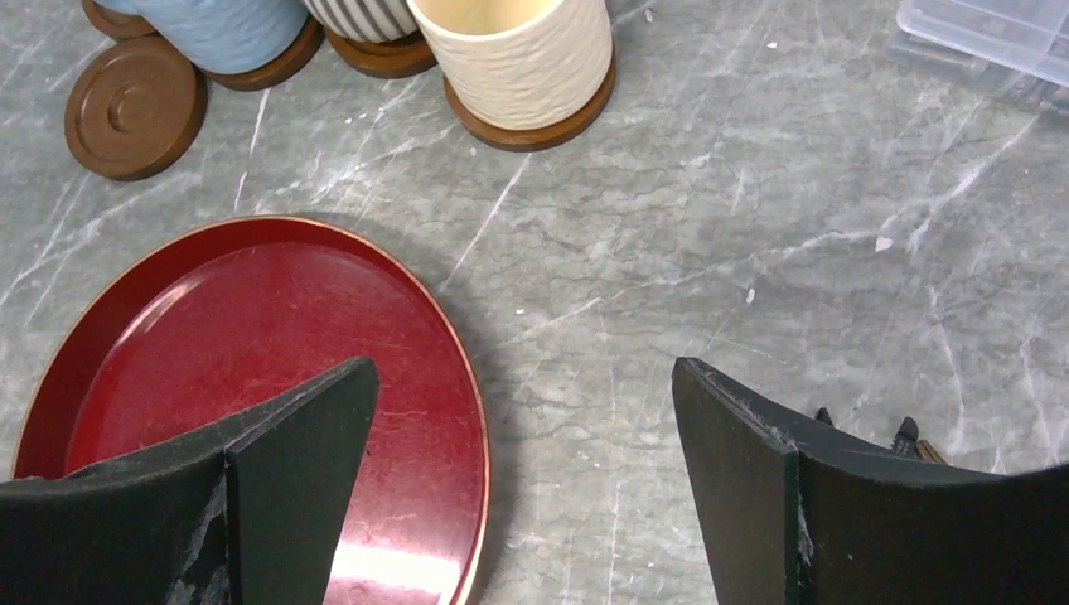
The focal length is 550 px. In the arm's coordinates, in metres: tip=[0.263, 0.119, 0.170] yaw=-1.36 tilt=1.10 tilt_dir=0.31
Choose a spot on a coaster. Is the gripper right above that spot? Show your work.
Coaster: at (536, 139)
Going straight down, the gripper lands at: (593, 396)
Offset right in the picture ≈ -0.029 m
Offset up in the picture ≈ 0.151 m
Picture right, in the arm's axes = (cos(yaw), sin(yaw)) = (cos(-1.36), sin(-1.36)) = (0.209, -0.978)
Picture up, in the arm's axes = (-sin(yaw), cos(yaw)) = (0.978, 0.209)
Move = offset right · picture right + offset up · picture up = -0.029 · (0.209, -0.978) + 0.151 · (0.978, 0.209) = (0.142, 0.060) m
Target = tip + move = (0.263, 0.119) + (0.142, 0.060) = (0.405, 0.179) m
Distance to move = √(0.142² + 0.060²) = 0.154 m
Lined up (within 0.02 m)? 0.154 ≥ 0.02, so no
